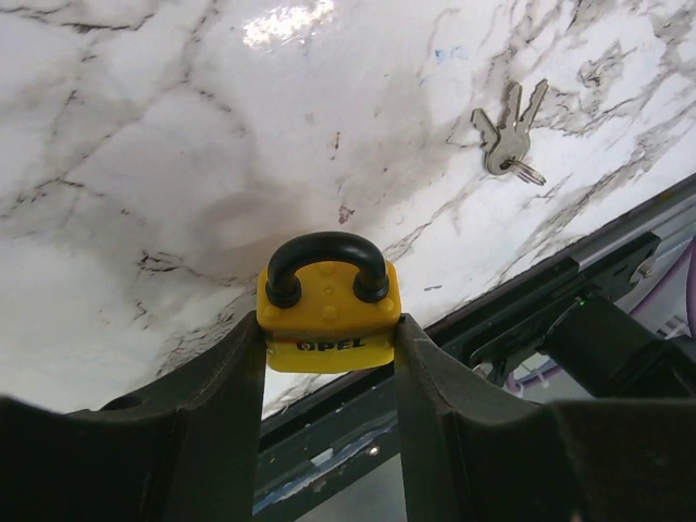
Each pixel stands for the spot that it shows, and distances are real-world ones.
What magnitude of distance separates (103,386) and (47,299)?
47 millimetres

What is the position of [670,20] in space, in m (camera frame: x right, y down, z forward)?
(0.145, -0.112, 0.192)

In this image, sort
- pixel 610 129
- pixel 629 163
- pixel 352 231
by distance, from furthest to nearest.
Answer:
pixel 629 163 > pixel 610 129 > pixel 352 231

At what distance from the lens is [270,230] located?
0.15m

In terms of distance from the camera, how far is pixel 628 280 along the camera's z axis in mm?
366

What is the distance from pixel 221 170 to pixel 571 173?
19.0 centimetres

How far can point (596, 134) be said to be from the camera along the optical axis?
218 millimetres

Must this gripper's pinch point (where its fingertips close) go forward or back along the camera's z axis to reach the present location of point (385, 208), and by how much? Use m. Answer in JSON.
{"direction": "forward", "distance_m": 0.025}

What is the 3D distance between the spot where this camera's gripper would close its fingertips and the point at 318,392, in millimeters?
110

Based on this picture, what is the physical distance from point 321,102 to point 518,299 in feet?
0.69

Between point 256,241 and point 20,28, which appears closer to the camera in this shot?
point 20,28

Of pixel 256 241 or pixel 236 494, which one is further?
pixel 256 241

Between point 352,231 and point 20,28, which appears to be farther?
point 352,231

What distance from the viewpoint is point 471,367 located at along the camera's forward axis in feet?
0.99

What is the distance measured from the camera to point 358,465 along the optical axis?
330 mm

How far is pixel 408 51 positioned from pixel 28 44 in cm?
10.0

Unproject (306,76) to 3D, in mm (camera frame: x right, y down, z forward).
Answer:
(-13, -55, 124)

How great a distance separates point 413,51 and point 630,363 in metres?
0.26

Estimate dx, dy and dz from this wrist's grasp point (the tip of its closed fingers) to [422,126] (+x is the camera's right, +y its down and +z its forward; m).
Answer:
(0.033, -0.070, 0.008)

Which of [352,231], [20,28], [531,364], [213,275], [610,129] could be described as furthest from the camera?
[531,364]

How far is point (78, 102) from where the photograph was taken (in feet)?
0.33

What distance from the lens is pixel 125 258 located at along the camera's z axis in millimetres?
130

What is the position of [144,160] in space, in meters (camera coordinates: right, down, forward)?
(-0.056, -0.029, 0.115)

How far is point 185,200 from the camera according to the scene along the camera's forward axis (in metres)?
0.13

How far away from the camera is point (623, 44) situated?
18.5 centimetres

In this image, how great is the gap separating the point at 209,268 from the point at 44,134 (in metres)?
0.06

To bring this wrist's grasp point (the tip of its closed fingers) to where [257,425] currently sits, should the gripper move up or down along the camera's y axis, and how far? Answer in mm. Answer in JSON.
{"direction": "down", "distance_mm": 26}
